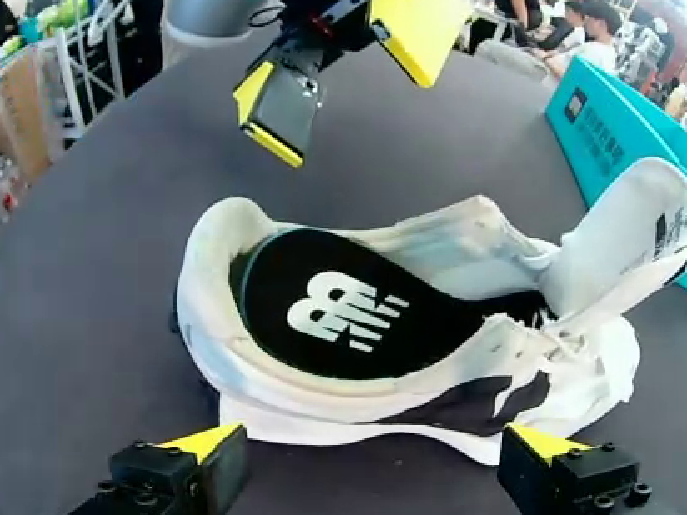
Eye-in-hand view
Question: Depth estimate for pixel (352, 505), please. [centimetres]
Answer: approx. 15.4cm

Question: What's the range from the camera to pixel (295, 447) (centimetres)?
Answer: approx. 17.1cm

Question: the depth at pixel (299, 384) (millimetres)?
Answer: approx. 116mm

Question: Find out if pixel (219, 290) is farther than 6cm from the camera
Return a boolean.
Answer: true

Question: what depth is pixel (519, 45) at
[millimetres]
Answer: approx. 1819mm

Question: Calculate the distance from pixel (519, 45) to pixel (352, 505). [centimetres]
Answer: approx. 255.6cm

